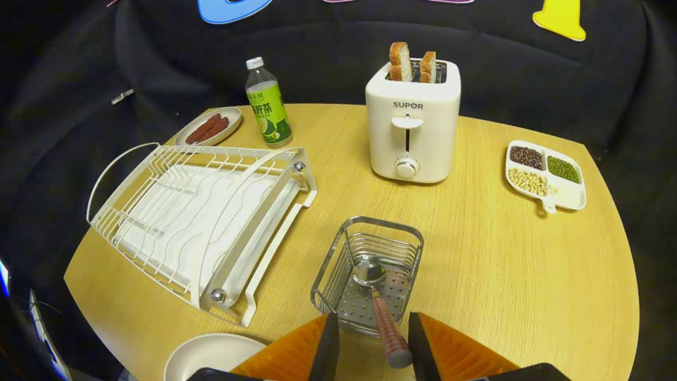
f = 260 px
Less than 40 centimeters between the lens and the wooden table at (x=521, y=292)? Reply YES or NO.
YES

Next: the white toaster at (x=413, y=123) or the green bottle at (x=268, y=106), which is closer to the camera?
white toaster

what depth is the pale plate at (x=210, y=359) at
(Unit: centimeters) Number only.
20.0

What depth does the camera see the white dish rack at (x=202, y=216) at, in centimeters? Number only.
38.7

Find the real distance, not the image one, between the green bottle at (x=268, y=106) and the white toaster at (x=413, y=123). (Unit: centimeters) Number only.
27.3

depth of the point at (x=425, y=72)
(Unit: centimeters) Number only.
30.4

